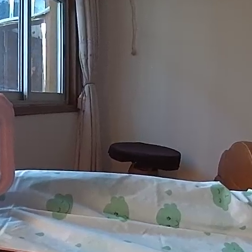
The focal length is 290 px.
pixel <177, 45> z-depth: 2.58 m
camera-to-pixel <215, 173> distance: 2.54 m
camera-to-pixel <127, 182> distance: 0.50 m
measured distance pixel <141, 90> to pixel <127, 182>: 2.22 m
pixel <85, 66> camera range: 2.40 m
depth reading for pixel <149, 141>: 2.68 m
measured depth of pixel <90, 8>: 2.37 m
pixel <141, 90> observed depth: 2.67 m
